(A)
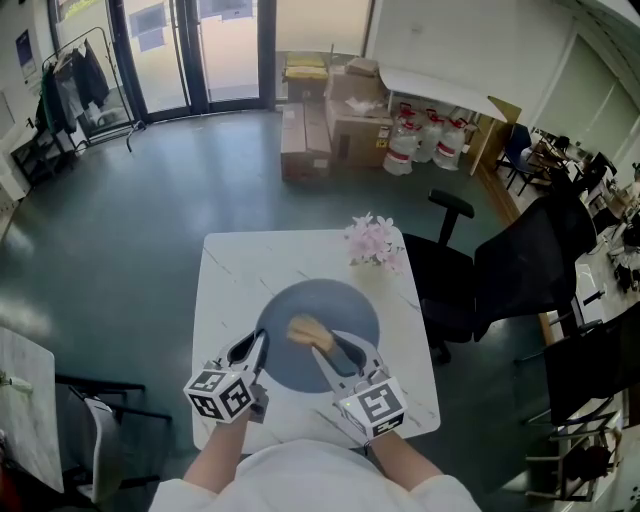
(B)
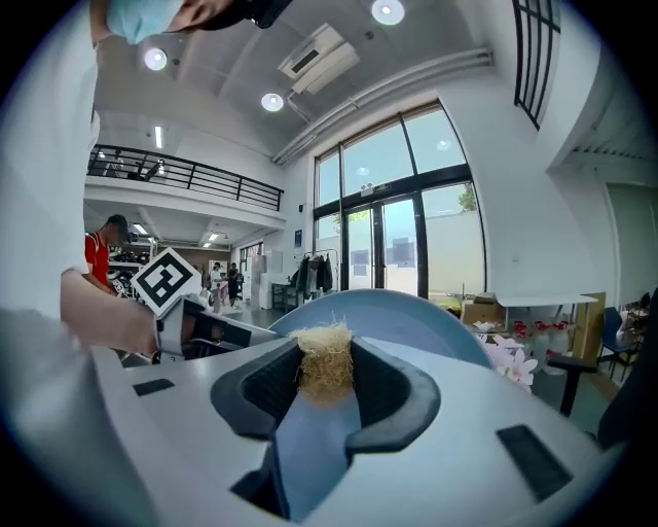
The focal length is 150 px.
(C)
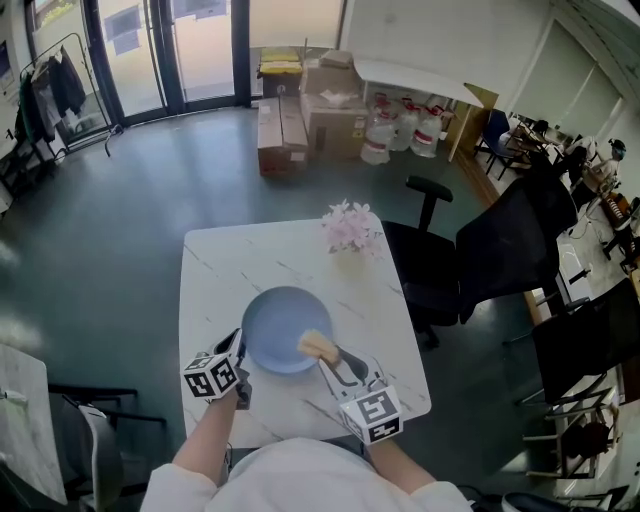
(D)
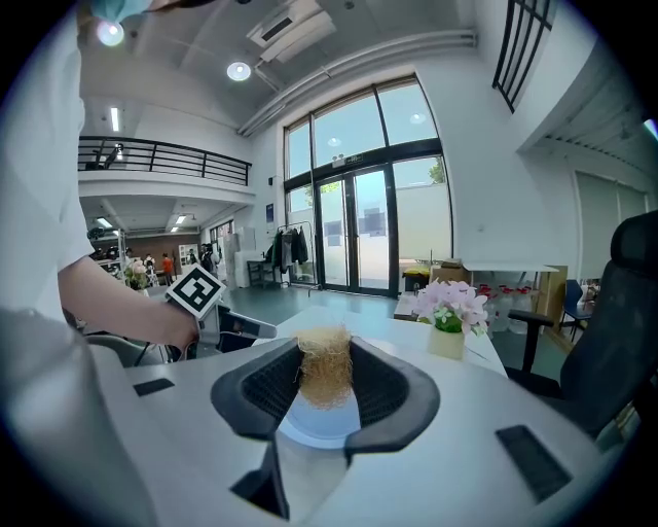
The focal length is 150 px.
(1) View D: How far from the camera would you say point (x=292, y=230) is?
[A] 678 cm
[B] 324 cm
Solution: B
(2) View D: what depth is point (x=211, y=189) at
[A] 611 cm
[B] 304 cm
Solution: B
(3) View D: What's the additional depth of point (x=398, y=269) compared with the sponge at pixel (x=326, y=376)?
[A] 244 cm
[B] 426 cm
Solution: A
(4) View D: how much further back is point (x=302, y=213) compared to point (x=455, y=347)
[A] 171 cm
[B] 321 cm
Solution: B
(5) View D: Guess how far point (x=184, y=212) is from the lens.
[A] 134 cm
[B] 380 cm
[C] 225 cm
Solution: B
